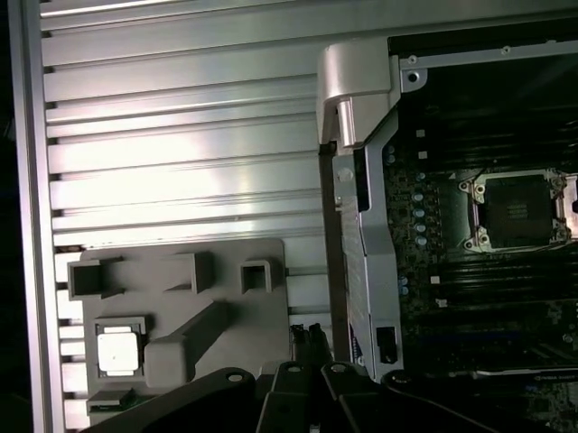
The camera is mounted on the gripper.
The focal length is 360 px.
(1) I'd like the distance from the camera to the fixture near (226, 307).
[A] 366 millimetres
[B] 1836 millimetres
[C] 1072 millimetres
[D] 627 millimetres
Solution: [A]
(2) farther from camera: the point at (132, 115) or the point at (337, 77)?
[A] the point at (132, 115)
[B] the point at (337, 77)
Solution: [A]
(3) Range to the point at (56, 219)?
[A] 551 millimetres
[B] 1107 millimetres
[C] 389 millimetres
[D] 781 millimetres
Solution: [C]
(4) Find the depth of the cpu near (120, 351).
[A] 200 millimetres
[B] 1163 millimetres
[C] 647 millimetres
[D] 360 millimetres
Solution: [D]
(5) Straight-line distance, the point at (56, 219) to the point at (80, 377)?
[A] 350 millimetres
[B] 703 millimetres
[C] 174 millimetres
[D] 87 millimetres
Solution: [C]
(6) Depth to the point at (71, 281), please.
[A] 339 millimetres
[B] 1046 millimetres
[C] 596 millimetres
[D] 1837 millimetres
Solution: [A]
